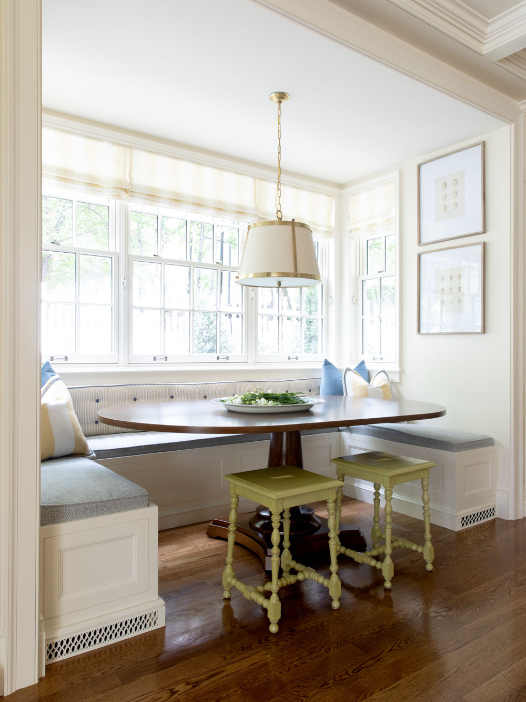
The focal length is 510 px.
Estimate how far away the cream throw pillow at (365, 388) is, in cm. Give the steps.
Endpoints: (342, 381), (390, 385)
Actual span: about 35.4 cm
Span in the image = sqrt((390 - 342)^2 + (385 - 381)^2) = 48 px
Distance = focal length * actual span / span in the image = 510 * 35.4 / 48 = 376.1 cm
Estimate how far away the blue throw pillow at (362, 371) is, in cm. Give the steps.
Endpoints: (355, 366), (370, 380)
Actual span: about 16.8 cm
Span in the image = sqrt((370 - 355)^2 + (380 - 366)^2) = 21 px
Distance = focal length * actual span / span in the image = 510 * 16.8 / 21 = 408.0 cm
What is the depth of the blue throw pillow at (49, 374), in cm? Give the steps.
Endpoints: (48, 361), (42, 387)
Actual span: about 15.2 cm
Span in the image = sqrt((48 - 42)^2 + (387 - 361)^2) = 27 px
Distance = focal length * actual span / span in the image = 510 * 15.2 / 27 = 287.1 cm
